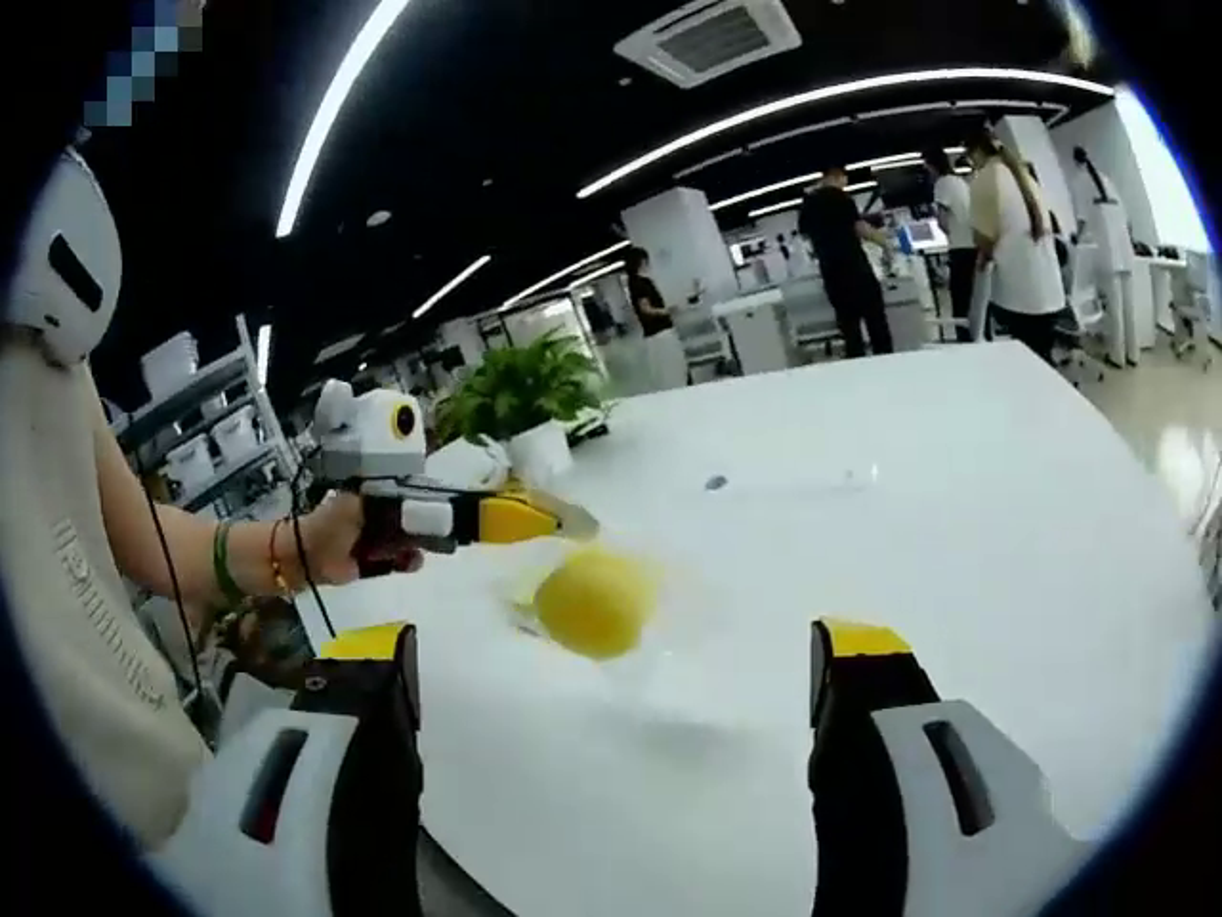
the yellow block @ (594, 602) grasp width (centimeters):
6.6
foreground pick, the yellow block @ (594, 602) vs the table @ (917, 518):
yellow block
